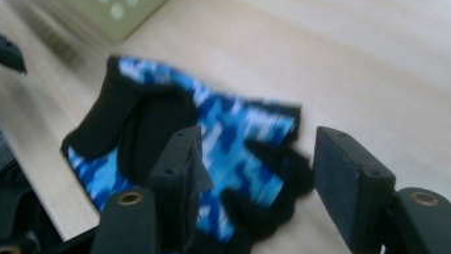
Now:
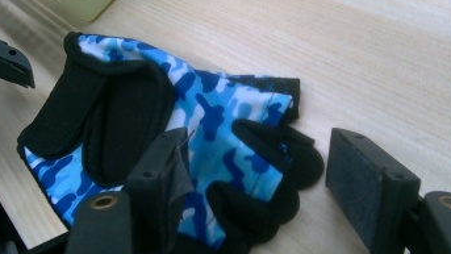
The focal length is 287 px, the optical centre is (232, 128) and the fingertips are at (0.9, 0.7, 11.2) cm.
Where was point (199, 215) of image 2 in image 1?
[213, 214]
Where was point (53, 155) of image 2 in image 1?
[91, 157]
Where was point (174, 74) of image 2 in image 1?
[197, 99]
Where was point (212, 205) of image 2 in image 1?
[224, 206]
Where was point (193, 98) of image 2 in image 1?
[213, 118]
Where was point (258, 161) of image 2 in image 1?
[264, 172]
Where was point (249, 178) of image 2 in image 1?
[255, 186]
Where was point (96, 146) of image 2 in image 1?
[128, 151]
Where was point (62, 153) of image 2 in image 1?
[99, 155]
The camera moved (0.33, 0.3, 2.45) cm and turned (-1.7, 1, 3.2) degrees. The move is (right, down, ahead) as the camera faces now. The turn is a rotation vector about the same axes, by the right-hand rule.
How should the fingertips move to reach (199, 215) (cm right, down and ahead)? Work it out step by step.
Match in image 1: (213, 214)
Lens distortion: small
Without the rotation = (213, 214) rotated by (1.7, -1, -3.2) degrees = (213, 206)
Parallax in x = 213 - 199 = 14 px
Pixels from centre = 213 - 232 = -19 px
Depth = (focal length * move right - pixels from centre * move ahead) / parallax = (287 * 0.33 - (-19) * 2.45) / 14 = (94.71 - (-46.55)) / 14 = 141.26 / 14 = 10.1 cm
Right of the camera = (x - centre x) * depth / focal length = (199 - 232) * 10.1 / 287 = -1.2 cm
Down from the camera = (y - centre y) * depth / focal length = (215 - 128) * 10.1 / 287 = 3.1 cm
Offset = (right, down, depth) - fingertips = (-1.2, 3.1, 10.1) - (0.9, 0.7, 11.2) = (-2.1, 2.4, -1.1) cm
Between the fingers? no
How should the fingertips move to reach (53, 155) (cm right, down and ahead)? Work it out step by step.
Match in image 1: (91, 157)
Lens distortion: small
Without the rotation = (91, 157) rotated by (1.7, -1, -3.2) degrees = (87, 157)
Parallax in x = 87 - 53 = 34 px
Pixels from centre = 87 - 232 = -145 px
Depth = (focal length * move right - pixels from centre * move ahead) / parallax = (287 * 0.33 - (-145) * 2.45) / 34 = (94.71 - (-355.25)) / 34 = 449.96 / 34 = 13.2 cm
Right of the camera = (x - centre x) * depth / focal length = (53 - 232) * 13.2 / 287 = -8.2 cm
Down from the camera = (y - centre y) * depth / focal length = (155 - 128) * 13.2 / 287 = 1.2 cm
Offset = (right, down, depth) - fingertips = (-8.2, 1.2, 13.2) - (0.9, 0.7, 11.2) = (-9.1, 0.5, 2.0) cm
Between the fingers? no
